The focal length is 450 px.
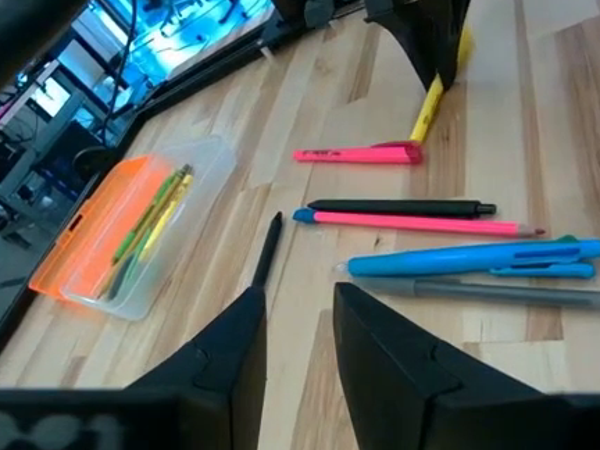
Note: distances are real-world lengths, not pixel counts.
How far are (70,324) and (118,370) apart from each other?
150 millimetres

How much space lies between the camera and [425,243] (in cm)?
28.1

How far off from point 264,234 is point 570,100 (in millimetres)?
233

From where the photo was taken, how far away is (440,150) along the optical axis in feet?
1.069

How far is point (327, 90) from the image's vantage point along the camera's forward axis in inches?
18.96

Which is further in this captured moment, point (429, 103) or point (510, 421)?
point (429, 103)

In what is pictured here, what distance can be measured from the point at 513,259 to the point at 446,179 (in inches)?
3.45

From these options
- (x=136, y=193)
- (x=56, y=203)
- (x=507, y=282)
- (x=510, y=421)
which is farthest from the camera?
(x=56, y=203)

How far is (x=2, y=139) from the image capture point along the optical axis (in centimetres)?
310.9

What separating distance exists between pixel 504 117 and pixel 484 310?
14.4 centimetres

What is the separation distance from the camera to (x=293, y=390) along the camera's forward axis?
267 millimetres

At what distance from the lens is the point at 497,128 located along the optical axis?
0.308 metres

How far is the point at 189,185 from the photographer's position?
511mm

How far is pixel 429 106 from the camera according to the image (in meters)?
0.350

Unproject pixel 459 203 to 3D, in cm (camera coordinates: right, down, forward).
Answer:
(9.4, -1.3, 27.8)

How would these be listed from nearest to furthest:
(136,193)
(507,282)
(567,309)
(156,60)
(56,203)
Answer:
(567,309) < (507,282) < (136,193) < (56,203) < (156,60)

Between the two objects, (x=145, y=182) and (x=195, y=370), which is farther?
(x=145, y=182)

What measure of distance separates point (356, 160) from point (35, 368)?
0.411 metres

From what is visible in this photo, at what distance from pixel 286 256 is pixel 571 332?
19.4 cm

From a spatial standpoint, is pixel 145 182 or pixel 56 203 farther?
pixel 56 203

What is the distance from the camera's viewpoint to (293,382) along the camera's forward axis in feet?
0.889

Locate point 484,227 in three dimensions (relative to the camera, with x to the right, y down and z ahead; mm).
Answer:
(102, 1, 260)

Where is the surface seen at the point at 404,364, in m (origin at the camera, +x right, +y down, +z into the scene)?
(0.015, 0.021, 0.068)
